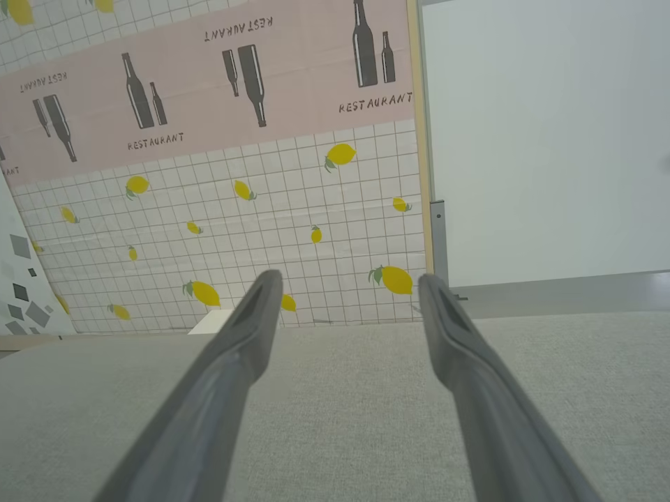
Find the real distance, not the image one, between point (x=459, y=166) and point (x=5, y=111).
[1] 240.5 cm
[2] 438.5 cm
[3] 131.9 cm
[3]
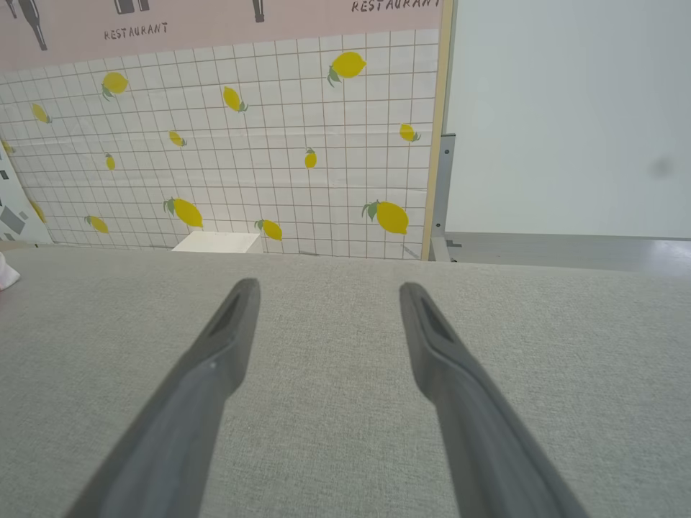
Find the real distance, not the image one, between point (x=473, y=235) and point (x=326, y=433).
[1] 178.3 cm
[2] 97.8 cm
[2]
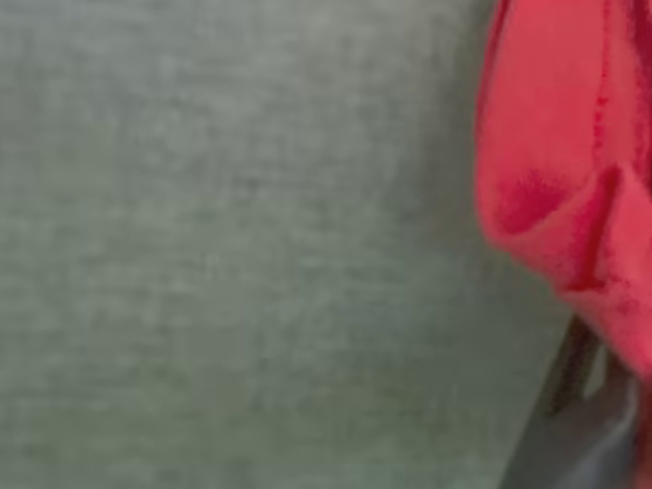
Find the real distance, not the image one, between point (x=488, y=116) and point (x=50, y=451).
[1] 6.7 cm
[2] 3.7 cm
[1]
